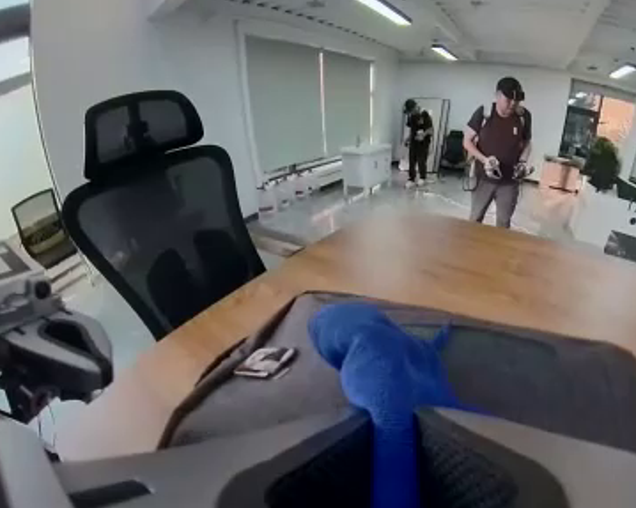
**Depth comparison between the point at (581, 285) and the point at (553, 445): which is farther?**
the point at (581, 285)

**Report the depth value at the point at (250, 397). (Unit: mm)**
219 mm

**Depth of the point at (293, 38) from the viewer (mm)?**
3629 mm

